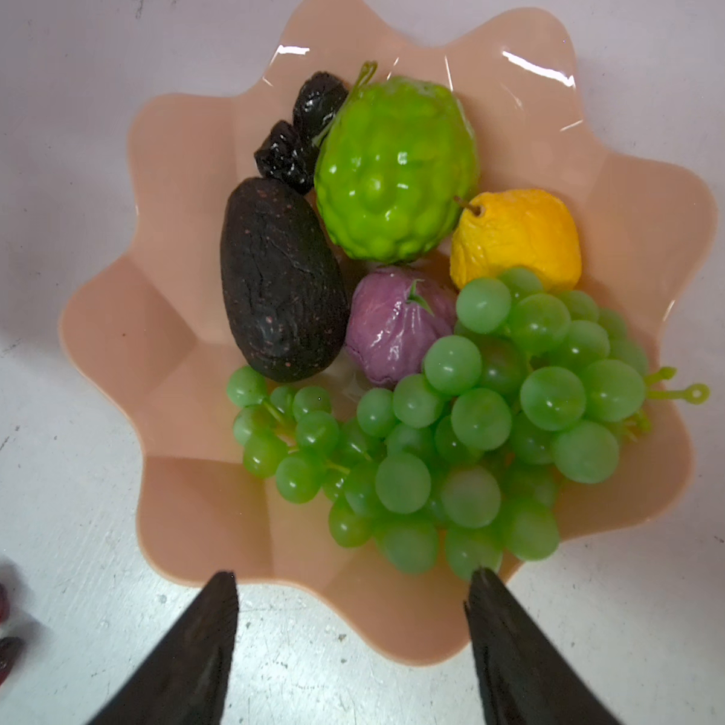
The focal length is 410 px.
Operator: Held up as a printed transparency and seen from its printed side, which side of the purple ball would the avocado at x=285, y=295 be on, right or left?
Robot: Left.
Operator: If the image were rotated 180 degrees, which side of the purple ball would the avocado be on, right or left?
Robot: Right.
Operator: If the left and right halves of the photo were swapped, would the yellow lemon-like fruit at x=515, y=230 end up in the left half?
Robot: Yes.
